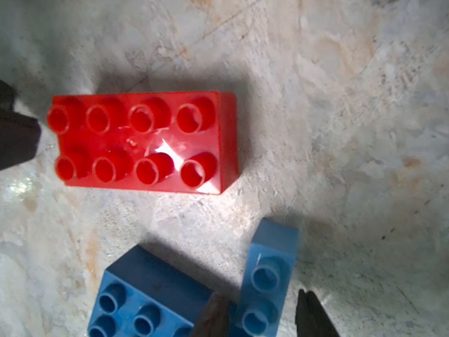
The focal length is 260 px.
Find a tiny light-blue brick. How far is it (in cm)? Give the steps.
Location: (274, 245)
Edge pixels: (244, 273), (288, 284)
Apparent size = √((288 − 244)² + (284 − 273)²) = 45 px
Physical size ≈ 1.6 cm
Depth = focal length × physical size ÷ apparent size = 260 × 1.6 ÷ 45 = 9.2 cm
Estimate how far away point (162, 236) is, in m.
0.113
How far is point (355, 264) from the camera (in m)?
0.098
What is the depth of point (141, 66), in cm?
10.1
